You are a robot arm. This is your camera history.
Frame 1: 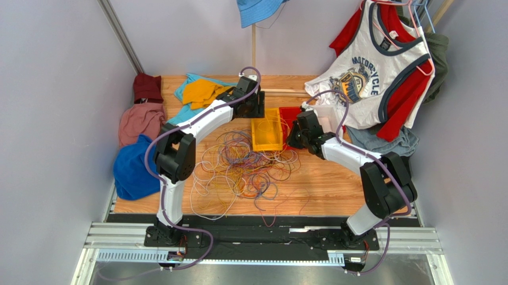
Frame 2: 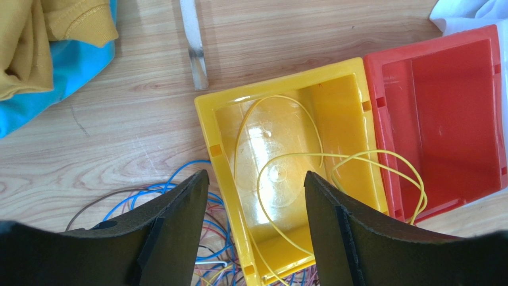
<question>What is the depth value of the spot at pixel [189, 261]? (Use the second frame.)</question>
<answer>4.3 inches</answer>
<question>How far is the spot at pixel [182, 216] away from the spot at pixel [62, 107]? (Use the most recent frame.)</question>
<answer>7.1 inches</answer>
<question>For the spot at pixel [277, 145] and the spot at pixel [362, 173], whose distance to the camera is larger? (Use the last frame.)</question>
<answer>the spot at pixel [277, 145]</answer>
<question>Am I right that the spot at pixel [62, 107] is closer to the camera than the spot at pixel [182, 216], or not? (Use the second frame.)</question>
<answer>no</answer>
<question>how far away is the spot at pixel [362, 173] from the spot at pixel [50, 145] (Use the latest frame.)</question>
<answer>10.1 inches</answer>
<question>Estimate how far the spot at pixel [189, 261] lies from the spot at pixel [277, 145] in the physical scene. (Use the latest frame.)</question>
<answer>6.3 inches</answer>
